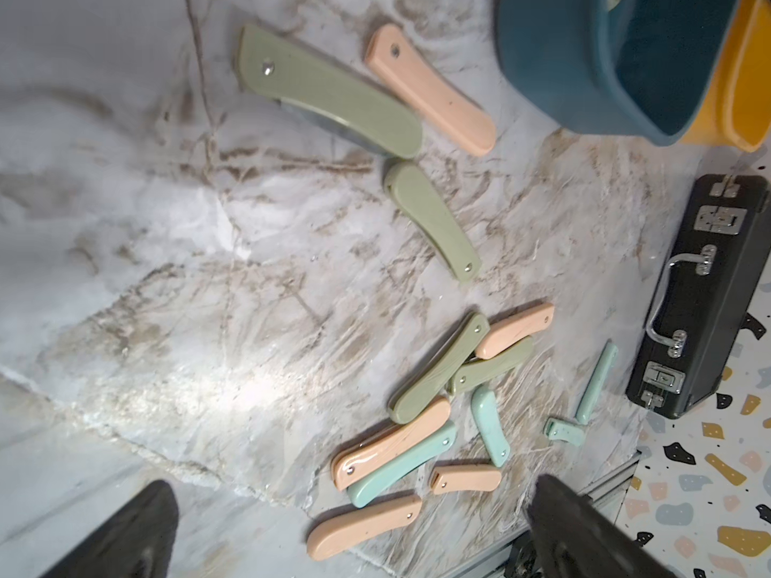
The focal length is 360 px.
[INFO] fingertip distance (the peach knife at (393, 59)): 174 mm
